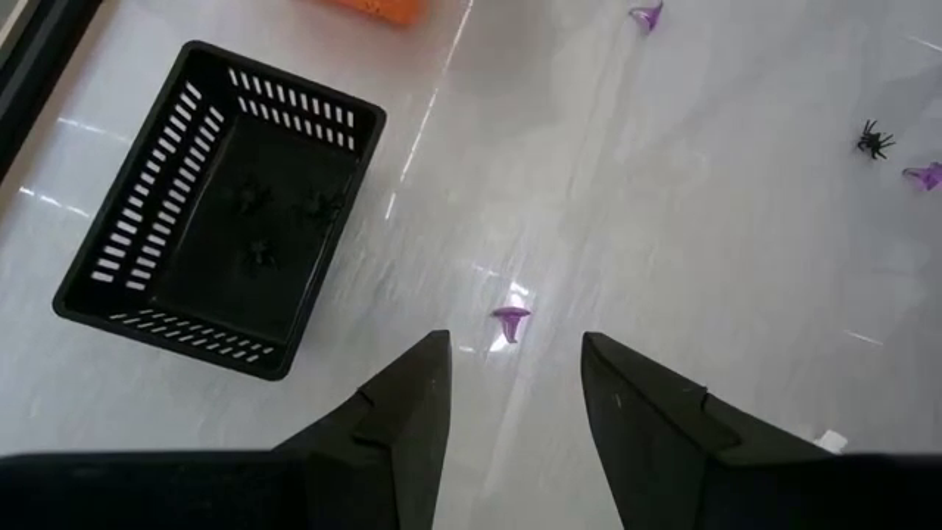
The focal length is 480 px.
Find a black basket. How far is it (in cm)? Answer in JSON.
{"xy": [222, 208], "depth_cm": 28.8}
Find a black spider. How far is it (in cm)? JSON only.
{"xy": [876, 140], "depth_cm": 37.9}
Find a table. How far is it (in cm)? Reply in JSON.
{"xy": [707, 193], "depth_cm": 34.8}
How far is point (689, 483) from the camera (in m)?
0.06
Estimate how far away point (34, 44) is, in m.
0.28
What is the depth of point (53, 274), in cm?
27.3
